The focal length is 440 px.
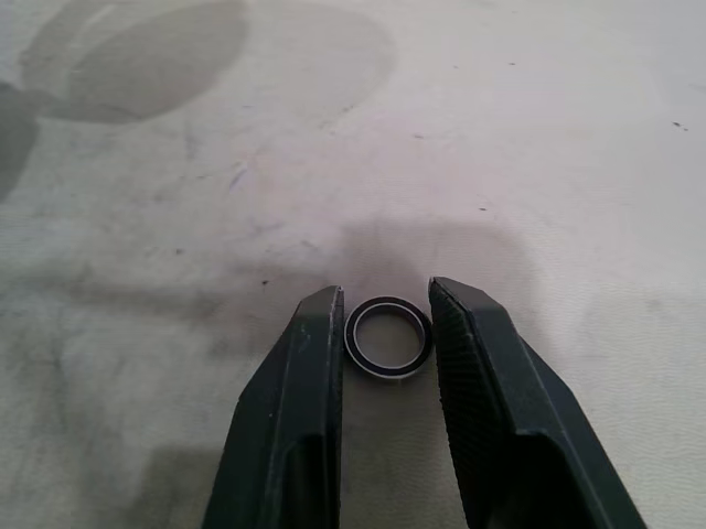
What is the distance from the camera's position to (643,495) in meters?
0.084

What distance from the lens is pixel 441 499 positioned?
3.27 inches

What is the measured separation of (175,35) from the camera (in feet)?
0.558

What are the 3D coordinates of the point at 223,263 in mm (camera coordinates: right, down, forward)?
(-31, 0, 112)

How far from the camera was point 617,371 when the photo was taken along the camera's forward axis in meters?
0.099

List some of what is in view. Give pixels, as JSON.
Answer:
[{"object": "small dark ring", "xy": [387, 338]}]

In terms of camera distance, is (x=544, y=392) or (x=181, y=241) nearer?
(x=544, y=392)

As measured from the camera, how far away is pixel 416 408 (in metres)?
0.094

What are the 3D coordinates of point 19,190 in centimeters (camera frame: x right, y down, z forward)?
(-9.2, -2.1, 12.2)

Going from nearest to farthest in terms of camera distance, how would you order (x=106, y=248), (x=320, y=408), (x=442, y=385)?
(x=320, y=408), (x=442, y=385), (x=106, y=248)

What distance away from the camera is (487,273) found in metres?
0.112

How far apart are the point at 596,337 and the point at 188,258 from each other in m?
0.102

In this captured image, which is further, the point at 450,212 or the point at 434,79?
the point at 434,79

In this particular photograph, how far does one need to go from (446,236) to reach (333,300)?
4.6 centimetres

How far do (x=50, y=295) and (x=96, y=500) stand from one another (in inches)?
1.97

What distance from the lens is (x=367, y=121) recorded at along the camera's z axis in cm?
14.4

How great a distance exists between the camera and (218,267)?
11.1 cm

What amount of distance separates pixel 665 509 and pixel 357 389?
63mm
